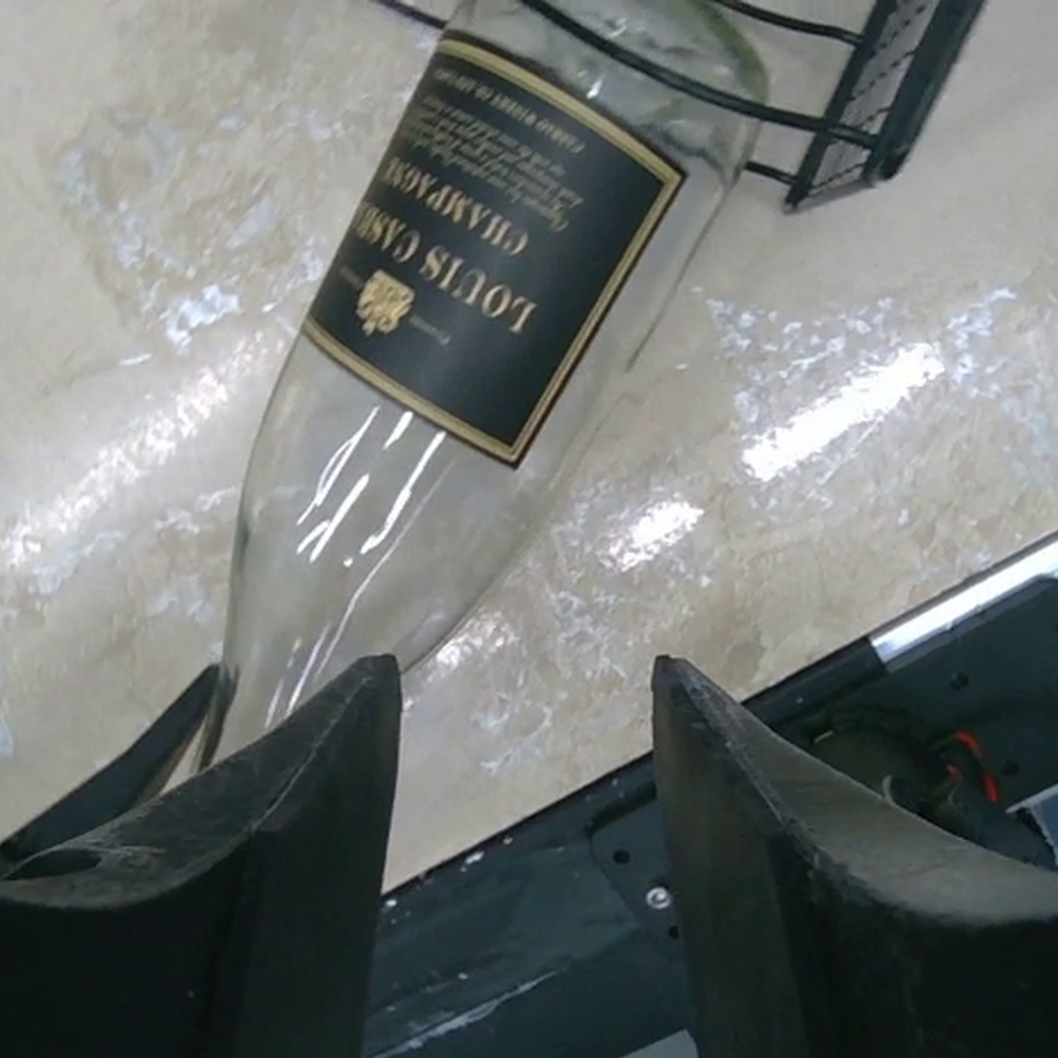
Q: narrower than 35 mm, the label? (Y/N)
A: N.
